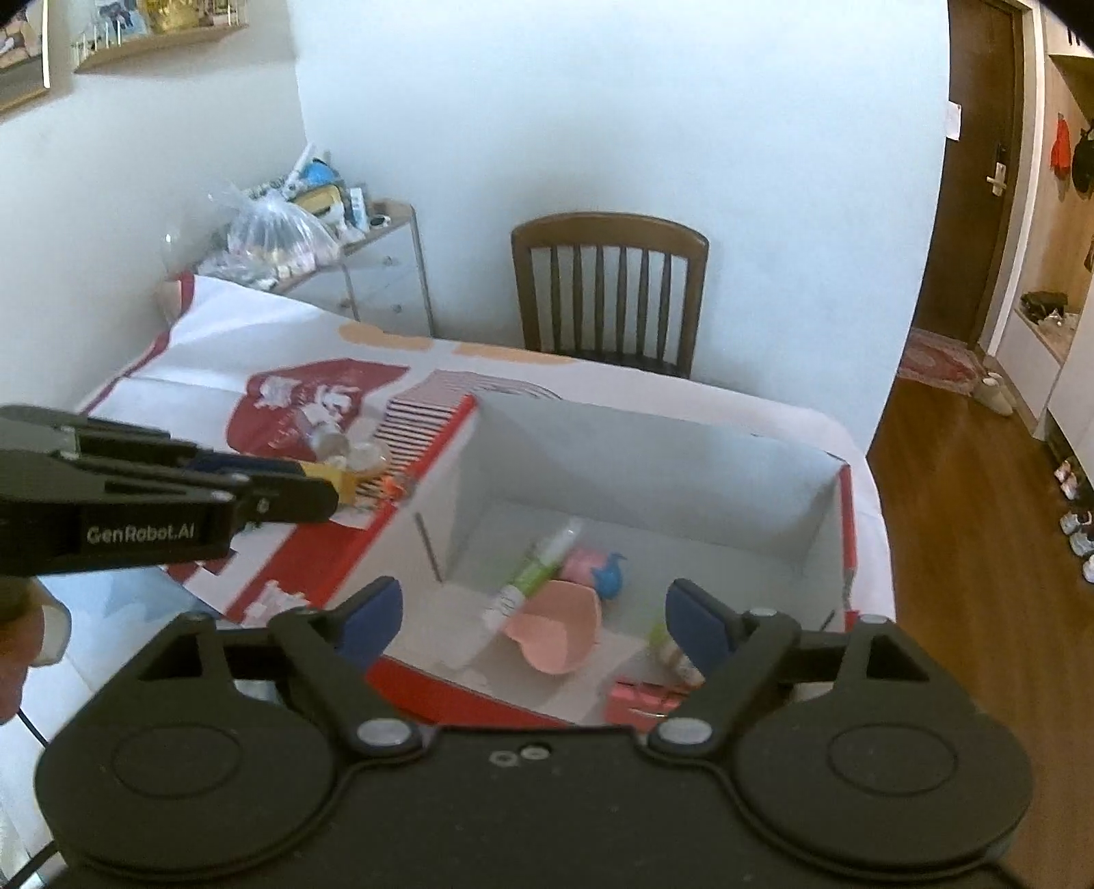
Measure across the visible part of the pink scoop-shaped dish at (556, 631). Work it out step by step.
Actual size ~ 6.5 cm
Edge pixels: (527, 660), (596, 592)
Size in the image = sqrt((596 - 527)**2 + (660 - 592)**2) = 97 px
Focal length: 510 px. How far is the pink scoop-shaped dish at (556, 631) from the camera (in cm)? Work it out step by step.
Distance = focal length * actual size / size in the image = 510 * 6.5 / 97 = 34.2 cm
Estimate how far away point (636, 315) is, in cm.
119.9
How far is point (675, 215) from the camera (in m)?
1.010
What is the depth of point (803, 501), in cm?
32.8
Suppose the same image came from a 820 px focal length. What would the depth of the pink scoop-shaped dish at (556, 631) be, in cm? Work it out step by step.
Distance = focal length * actual size / size in the image = 820 * 6.5 / 97 = 54.9 cm
